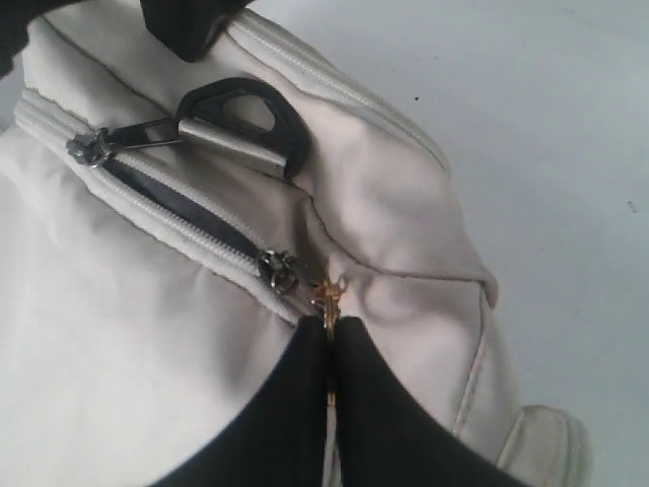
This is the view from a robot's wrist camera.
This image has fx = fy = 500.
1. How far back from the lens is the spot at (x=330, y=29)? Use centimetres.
44.8 cm
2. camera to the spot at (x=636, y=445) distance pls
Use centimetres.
24.9 cm
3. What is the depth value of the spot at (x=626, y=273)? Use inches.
11.3 in
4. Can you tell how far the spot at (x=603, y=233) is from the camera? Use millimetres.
302 mm
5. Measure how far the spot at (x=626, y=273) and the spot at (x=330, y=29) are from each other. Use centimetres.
30.6 cm
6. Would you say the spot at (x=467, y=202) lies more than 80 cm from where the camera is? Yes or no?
No
